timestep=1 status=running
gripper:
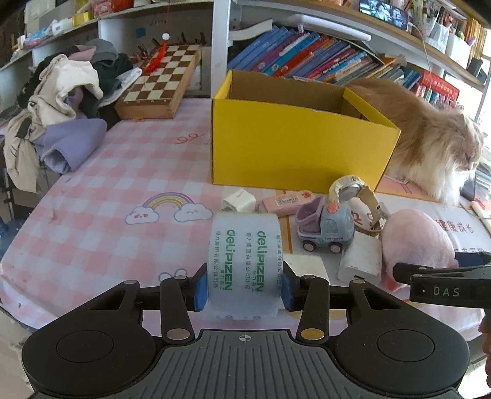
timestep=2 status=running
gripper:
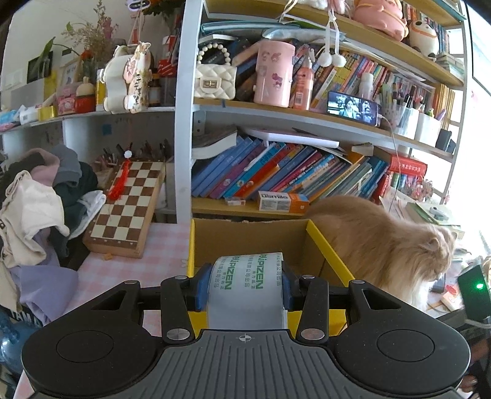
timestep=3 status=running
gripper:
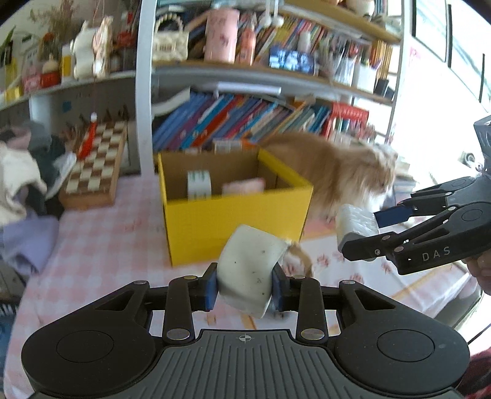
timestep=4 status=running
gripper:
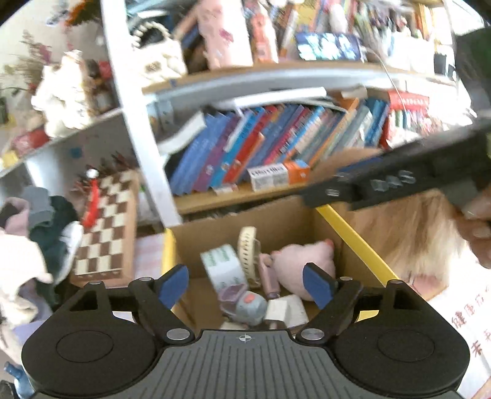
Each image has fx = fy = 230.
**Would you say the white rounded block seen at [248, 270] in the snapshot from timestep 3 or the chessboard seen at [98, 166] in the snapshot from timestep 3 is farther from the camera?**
chessboard

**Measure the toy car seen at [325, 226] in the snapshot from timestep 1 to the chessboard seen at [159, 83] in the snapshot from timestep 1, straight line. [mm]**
483

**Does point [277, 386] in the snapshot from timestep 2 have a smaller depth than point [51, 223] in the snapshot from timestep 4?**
Yes

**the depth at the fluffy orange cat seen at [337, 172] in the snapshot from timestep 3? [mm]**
501

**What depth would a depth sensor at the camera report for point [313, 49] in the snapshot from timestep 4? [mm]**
393

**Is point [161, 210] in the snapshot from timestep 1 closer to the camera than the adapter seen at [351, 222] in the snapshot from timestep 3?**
No

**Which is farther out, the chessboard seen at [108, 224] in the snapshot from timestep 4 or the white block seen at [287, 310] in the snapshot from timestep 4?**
chessboard

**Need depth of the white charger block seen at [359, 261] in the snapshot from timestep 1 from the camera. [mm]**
201

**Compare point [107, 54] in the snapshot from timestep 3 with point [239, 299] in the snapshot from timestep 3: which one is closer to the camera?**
point [239, 299] in the snapshot from timestep 3

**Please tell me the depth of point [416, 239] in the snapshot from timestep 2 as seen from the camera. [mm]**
361

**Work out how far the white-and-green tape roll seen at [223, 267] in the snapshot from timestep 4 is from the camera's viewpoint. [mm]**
300

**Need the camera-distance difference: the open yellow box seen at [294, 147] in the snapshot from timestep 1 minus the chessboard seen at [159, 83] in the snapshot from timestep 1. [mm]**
-178

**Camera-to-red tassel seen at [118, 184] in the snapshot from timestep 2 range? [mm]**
518

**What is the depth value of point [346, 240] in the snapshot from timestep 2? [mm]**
426

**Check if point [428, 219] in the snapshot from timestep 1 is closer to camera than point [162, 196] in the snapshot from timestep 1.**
Yes

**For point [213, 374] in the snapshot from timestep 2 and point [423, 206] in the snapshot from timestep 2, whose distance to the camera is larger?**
point [423, 206] in the snapshot from timestep 2

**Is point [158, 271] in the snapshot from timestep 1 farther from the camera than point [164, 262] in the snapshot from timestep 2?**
No

